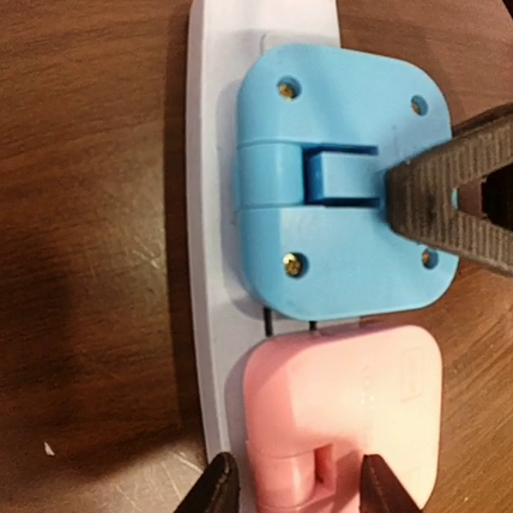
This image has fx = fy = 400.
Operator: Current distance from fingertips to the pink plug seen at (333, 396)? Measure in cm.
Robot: about 2.4 cm
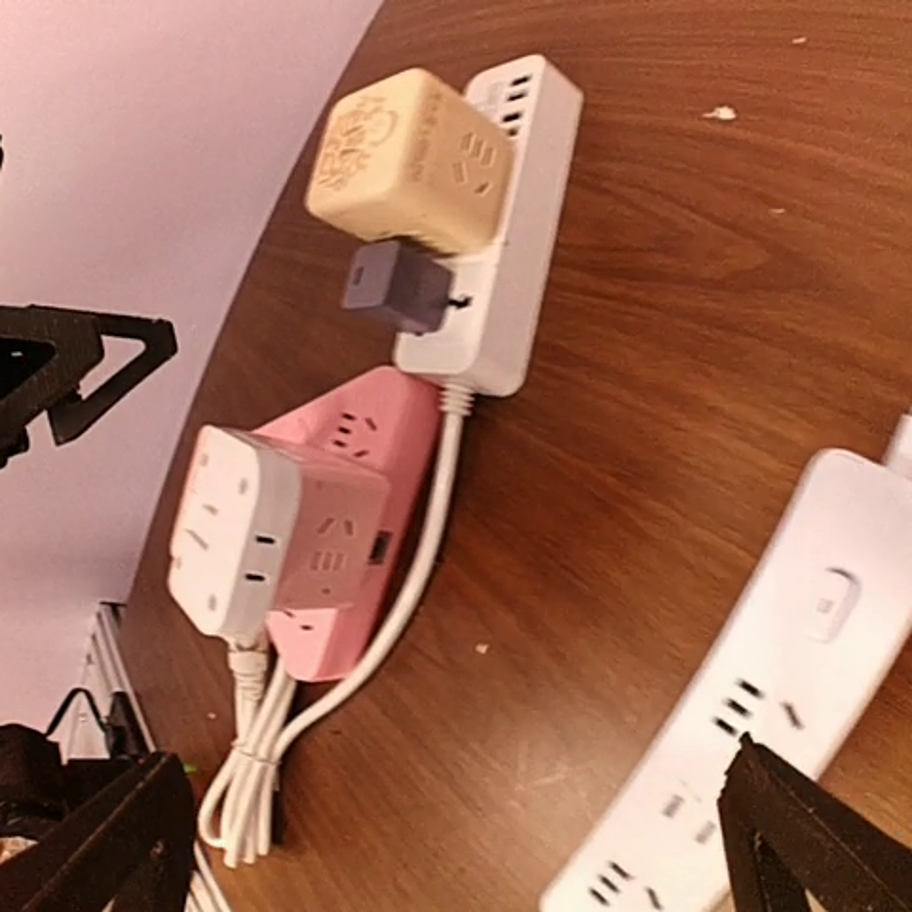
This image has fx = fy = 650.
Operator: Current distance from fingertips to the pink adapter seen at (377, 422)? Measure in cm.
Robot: about 19.7 cm
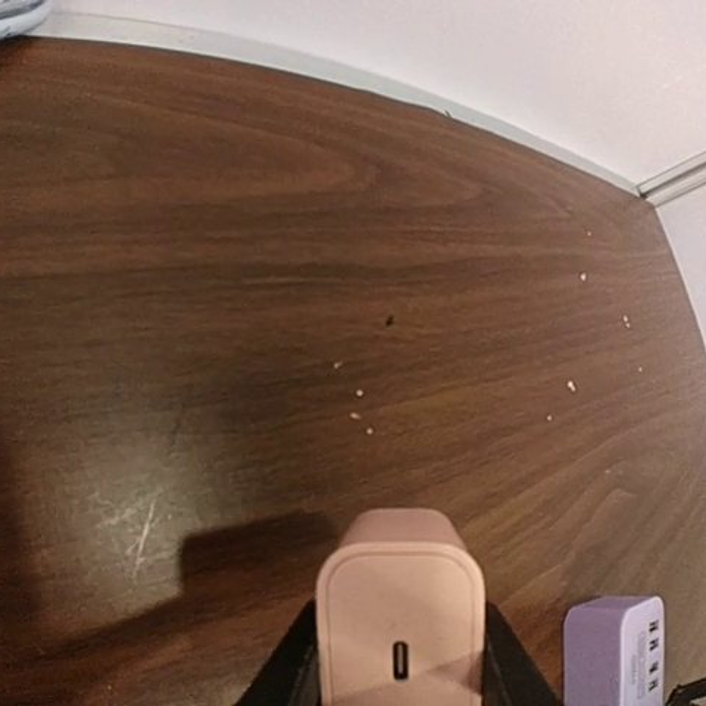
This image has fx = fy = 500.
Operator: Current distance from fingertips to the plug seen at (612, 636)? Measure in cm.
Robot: about 14.1 cm
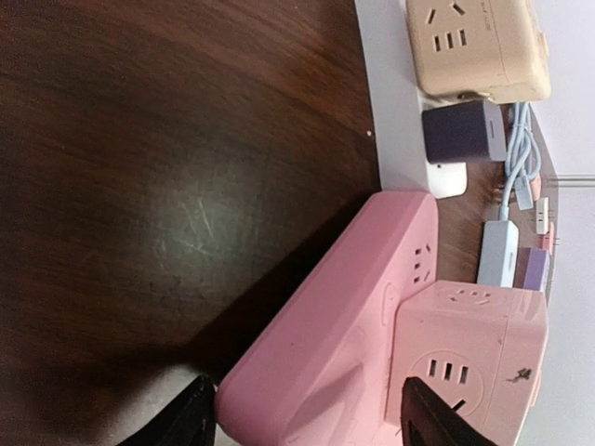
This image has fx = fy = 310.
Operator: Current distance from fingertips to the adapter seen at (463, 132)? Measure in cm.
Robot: about 12.3 cm
